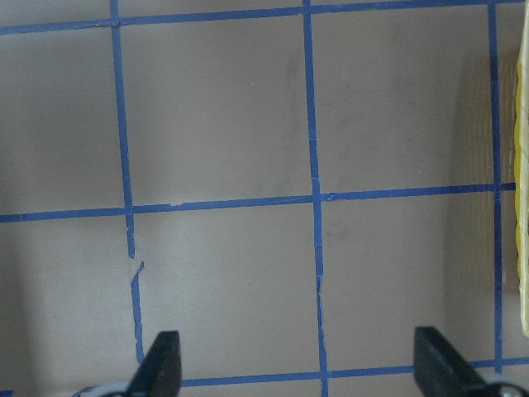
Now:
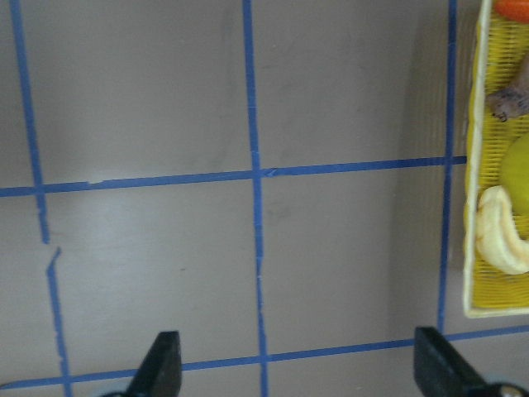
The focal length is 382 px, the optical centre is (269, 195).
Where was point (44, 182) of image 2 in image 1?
[133, 204]
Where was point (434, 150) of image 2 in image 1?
[482, 177]
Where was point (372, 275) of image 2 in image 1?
[427, 296]
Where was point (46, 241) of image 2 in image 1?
[132, 256]
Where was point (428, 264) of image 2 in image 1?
[482, 286]
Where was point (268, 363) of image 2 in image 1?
[328, 379]
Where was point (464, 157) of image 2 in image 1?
[512, 184]
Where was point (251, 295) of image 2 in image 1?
[311, 312]
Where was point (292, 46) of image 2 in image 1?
[348, 87]
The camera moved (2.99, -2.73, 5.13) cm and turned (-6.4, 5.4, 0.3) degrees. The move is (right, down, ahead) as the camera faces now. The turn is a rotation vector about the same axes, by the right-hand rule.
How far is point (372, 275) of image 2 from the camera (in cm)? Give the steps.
Match in image 1: (427, 296)
Lens distortion: small
Corrected for the turn = (427, 296) rotated by (6.4, -5.4, -0.3) degrees = (384, 248)
Shift in y = 248 - 275 = -27 px
Pixels from centre = 248 - 195 = 53 px
Depth = (focal length * move down - pixels from centre * move ahead) / shift = (382 * (-2.73) - 53 * 5.13) / (-27) = (-1042.86 - 271.89) / (-27) = -1314.75 / (-27) = 48.7 cm
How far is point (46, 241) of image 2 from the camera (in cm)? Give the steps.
Match in image 1: (132, 256)
Lens distortion: small
Corrected for the turn = (132, 256) rotated by (6.4, -5.4, -0.3) degrees = (92, 215)
Shift in x = 92 - 46 = 46 px
Pixels from centre = 92 - 269 = -177 px
Depth = (focal length * move right - pixels from centre * move ahead) / shift = (382 * 2.99 - (-177) * 5.13) / 46 = (1142.18 - (-908.01)) / 46 = 2050.19 / 46 = 44.6 cm
